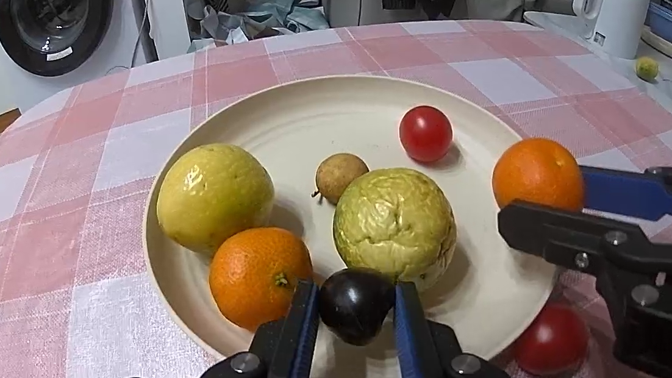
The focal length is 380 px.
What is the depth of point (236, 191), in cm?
17.0
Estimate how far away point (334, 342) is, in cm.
15.8
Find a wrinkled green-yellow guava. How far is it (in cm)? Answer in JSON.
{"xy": [396, 227], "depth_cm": 15.2}
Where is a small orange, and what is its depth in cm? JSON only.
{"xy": [260, 276], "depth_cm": 14.7}
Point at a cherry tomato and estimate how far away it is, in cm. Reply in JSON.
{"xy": [426, 134], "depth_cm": 23.5}
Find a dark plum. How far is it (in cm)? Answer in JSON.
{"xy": [354, 310], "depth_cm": 12.2}
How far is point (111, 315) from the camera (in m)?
0.170
